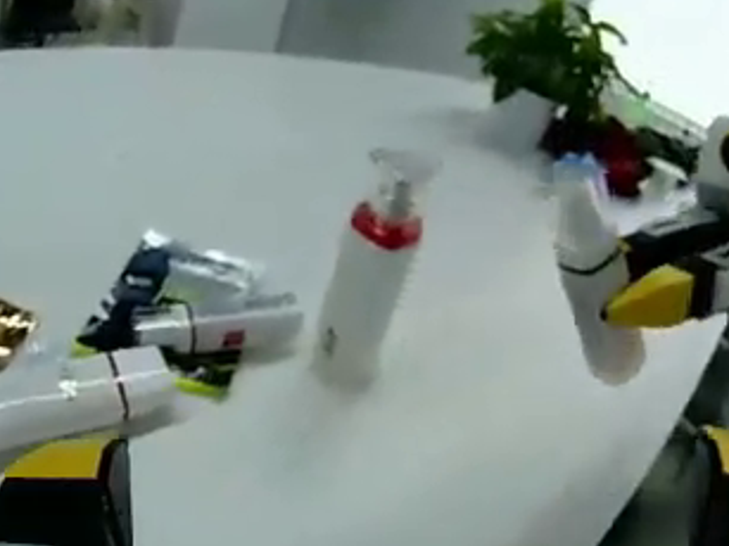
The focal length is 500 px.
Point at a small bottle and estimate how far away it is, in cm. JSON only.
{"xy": [381, 245], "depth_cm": 29.5}
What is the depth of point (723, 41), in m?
1.77
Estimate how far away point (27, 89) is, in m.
0.63
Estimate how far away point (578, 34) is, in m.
1.00
